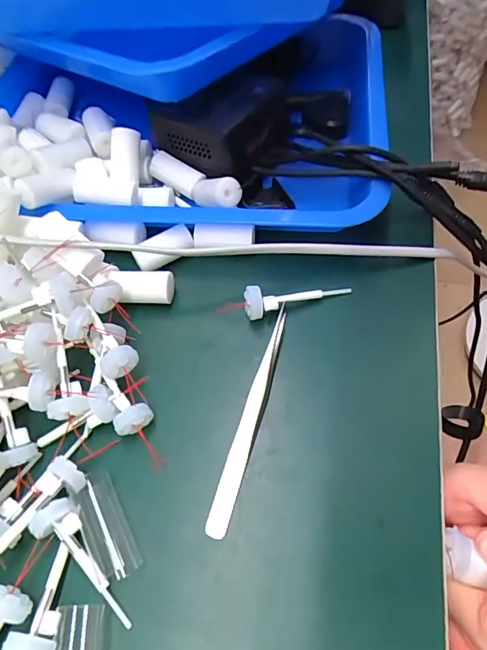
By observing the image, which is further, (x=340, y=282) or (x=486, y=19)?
(x=486, y=19)

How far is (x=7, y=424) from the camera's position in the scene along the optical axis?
24.6cm

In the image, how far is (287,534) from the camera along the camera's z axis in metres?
0.227

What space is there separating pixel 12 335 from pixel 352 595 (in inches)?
8.31

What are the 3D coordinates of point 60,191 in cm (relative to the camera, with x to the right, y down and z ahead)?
(-12.3, -9.0, 31.2)

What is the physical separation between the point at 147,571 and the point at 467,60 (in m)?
1.699

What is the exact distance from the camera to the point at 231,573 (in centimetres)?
21.7

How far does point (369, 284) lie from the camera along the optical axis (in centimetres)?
29.9

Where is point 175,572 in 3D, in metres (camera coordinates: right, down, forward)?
(-0.032, 0.117, 0.217)

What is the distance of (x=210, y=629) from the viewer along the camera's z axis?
20.5 centimetres

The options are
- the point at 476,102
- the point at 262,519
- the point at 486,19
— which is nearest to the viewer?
the point at 262,519

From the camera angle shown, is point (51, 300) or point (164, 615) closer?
point (164, 615)

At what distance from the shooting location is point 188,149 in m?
0.331

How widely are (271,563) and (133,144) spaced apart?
28.3 cm

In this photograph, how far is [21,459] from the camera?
0.790 ft

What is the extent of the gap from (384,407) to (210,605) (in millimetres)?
138

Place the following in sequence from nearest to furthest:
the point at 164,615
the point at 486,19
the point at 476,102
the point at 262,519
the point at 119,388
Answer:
the point at 164,615 < the point at 262,519 < the point at 119,388 < the point at 486,19 < the point at 476,102

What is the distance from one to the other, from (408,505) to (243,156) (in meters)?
0.243

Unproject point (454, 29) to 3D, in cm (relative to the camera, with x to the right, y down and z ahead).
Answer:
(60.8, -85.1, 133.3)

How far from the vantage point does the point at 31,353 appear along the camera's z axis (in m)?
0.238

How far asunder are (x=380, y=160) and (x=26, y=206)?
23.3cm

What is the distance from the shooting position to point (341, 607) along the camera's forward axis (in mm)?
209

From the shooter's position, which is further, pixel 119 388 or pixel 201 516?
pixel 119 388
